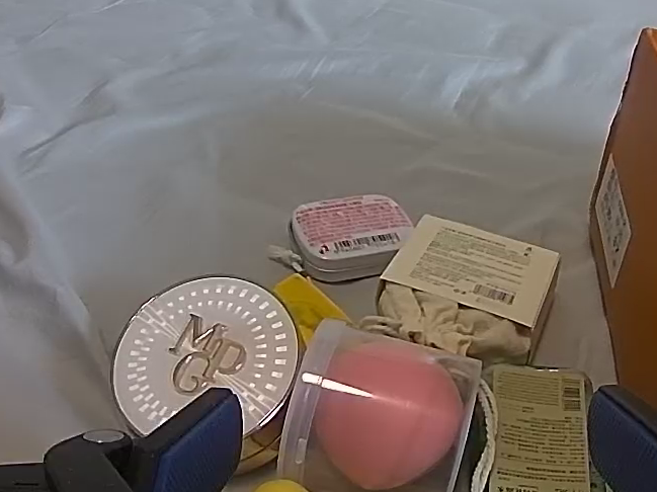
If the green bottle were picked up and set down at the round white compact, it would have traveled across the image to the left.
In this photo, the way the round white compact must go, left or right, to reach the cloth pouch is right.
The round white compact, when compared with the pink-labelled tin seen at column 349, row 232 in the photo, sits on the left.
